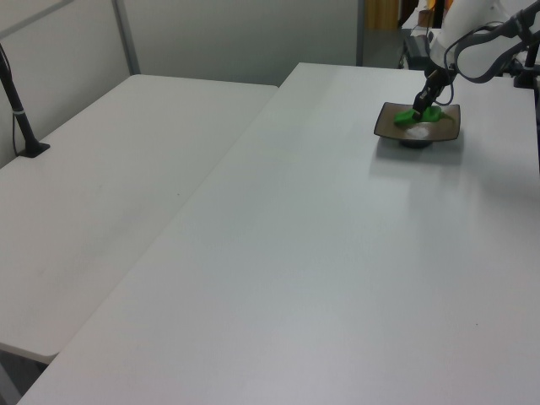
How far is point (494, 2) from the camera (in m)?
1.074
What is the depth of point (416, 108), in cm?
130.9
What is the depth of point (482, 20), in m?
1.097
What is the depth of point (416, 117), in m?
1.348
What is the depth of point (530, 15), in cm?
95.0
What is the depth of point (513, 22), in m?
0.974
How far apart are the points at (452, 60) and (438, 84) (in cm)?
8.0
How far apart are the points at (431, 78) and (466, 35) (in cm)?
14.3
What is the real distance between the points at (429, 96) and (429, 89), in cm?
2.5
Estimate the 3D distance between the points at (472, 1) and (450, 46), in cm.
11.1
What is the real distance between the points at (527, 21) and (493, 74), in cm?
12.3
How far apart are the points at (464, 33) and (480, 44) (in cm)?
10.7
